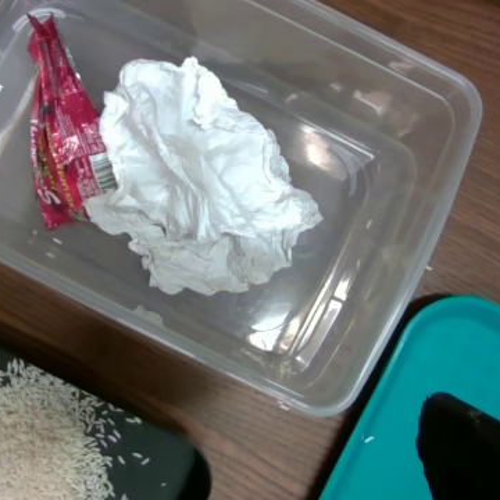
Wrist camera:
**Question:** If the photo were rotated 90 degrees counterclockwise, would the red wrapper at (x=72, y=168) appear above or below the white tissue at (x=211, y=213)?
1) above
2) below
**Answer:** 2

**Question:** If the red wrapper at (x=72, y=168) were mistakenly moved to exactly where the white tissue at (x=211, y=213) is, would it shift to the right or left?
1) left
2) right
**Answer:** 2

